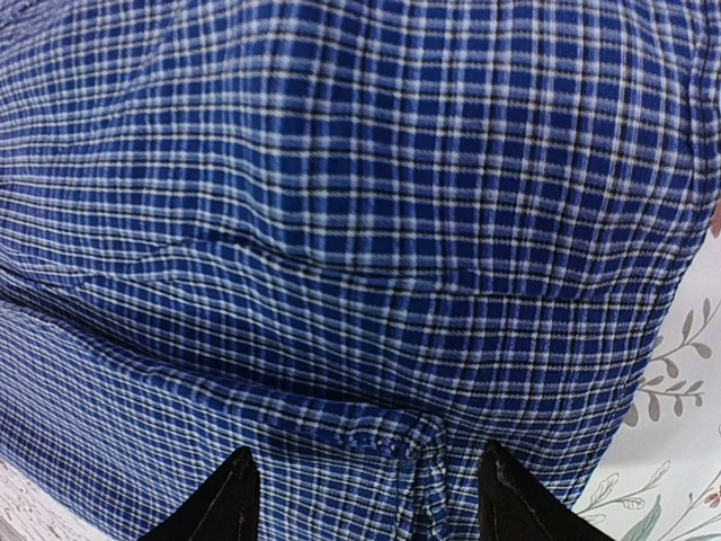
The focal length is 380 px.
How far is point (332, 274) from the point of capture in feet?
0.264

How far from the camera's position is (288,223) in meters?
0.076

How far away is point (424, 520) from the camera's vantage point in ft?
0.318

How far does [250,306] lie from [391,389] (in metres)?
0.040

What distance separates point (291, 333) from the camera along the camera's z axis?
91mm

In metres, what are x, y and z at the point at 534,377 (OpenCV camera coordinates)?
(0.040, 0.025, 0.081)

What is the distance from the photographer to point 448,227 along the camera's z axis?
0.077 m

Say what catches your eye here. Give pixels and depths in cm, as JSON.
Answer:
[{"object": "shirt", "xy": [338, 169], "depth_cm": 7.3}]

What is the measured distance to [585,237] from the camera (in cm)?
7.0

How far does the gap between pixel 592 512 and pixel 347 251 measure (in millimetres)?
115

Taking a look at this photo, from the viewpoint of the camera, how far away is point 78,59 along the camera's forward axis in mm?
84

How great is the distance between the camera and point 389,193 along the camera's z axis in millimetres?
76

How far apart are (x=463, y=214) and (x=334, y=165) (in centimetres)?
2.8

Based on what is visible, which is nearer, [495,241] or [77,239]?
[495,241]

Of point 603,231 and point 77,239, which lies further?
point 77,239

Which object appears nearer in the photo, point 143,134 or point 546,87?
point 546,87

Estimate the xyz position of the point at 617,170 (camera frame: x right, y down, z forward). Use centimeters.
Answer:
(4.9, -1.9, 6.1)

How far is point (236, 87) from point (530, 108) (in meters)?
0.060
